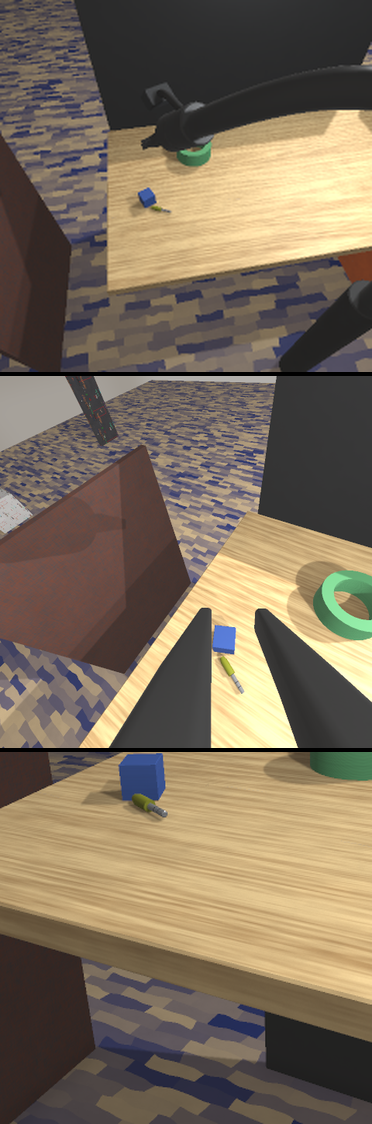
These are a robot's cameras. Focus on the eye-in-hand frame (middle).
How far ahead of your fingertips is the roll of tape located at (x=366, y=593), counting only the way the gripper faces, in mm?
That'd be 238 mm.
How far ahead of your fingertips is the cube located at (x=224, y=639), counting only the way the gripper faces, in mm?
That'd be 178 mm.
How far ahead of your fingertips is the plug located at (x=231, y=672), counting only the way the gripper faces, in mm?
That'd be 160 mm.
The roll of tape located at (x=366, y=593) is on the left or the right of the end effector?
From what I can see, right.
